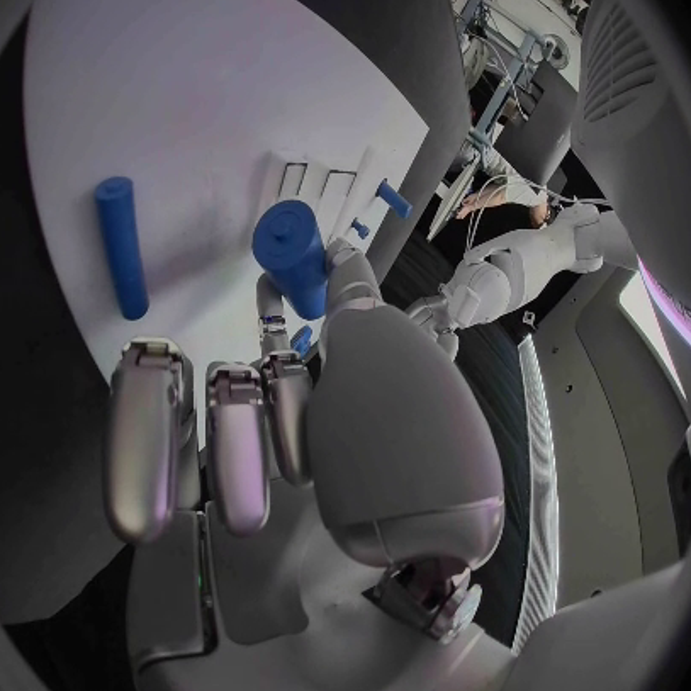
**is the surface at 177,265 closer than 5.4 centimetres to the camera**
No.

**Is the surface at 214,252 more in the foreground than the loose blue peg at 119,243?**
No.

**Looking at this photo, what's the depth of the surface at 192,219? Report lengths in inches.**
3.6 inches.

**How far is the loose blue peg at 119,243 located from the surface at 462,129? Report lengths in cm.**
66.4 centimetres.

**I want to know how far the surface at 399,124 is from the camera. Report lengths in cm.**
20.4 centimetres.

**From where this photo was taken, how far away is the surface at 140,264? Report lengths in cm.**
6.7 centimetres.

